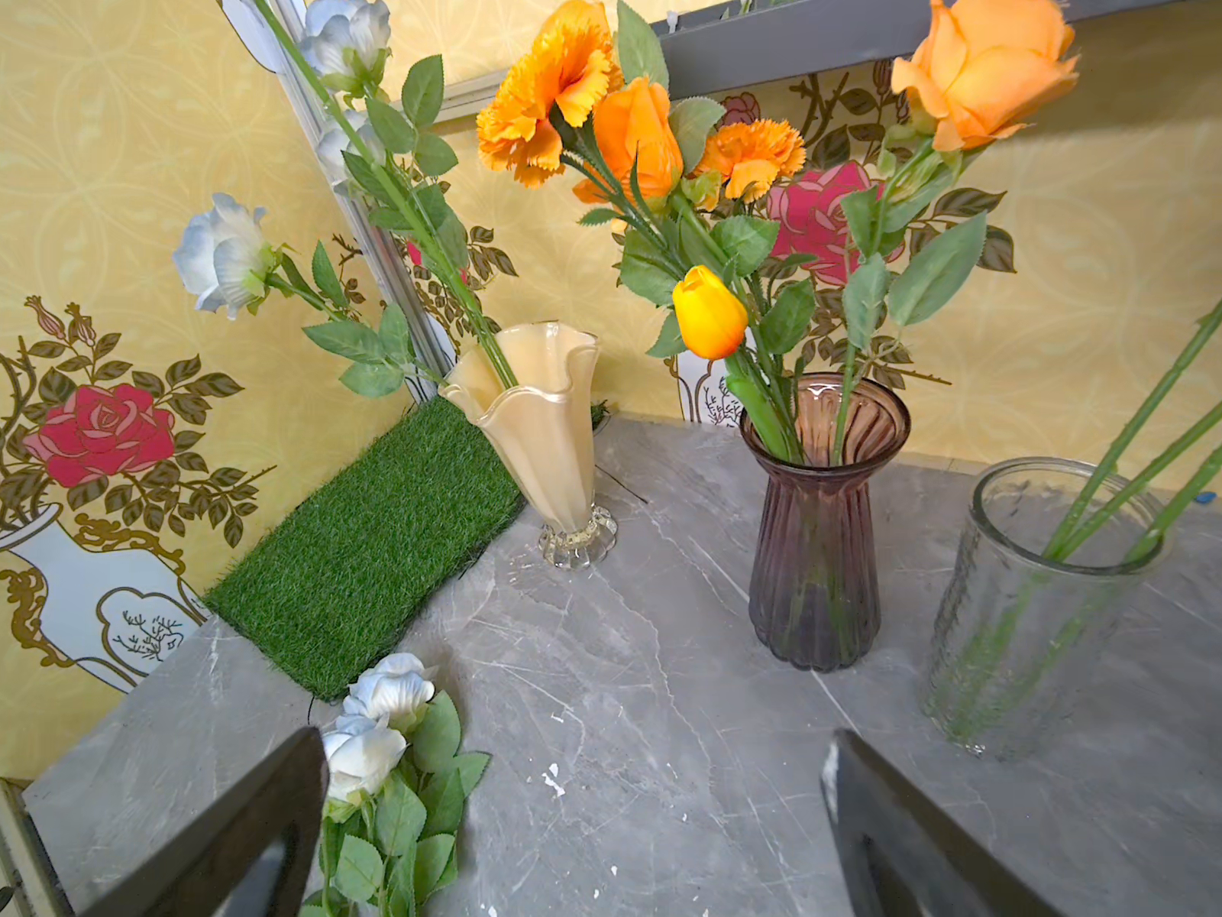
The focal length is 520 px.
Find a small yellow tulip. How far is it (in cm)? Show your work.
Location: (709, 310)
Edges: (677, 284), (736, 349)
Apparent size = √((736 − 677)² + (349 − 284)²) = 88 px
Actual size ≈ 4.3 cm
Distance = focal length × actual size / apparent size = 520 × 4.3 / 88 = 25.4 cm
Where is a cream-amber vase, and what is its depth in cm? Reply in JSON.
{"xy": [531, 418], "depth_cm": 42.7}
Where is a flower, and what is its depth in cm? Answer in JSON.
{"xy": [984, 68], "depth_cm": 22.7}
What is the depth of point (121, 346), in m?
0.584
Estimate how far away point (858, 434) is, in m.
0.341
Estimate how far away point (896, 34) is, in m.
0.278
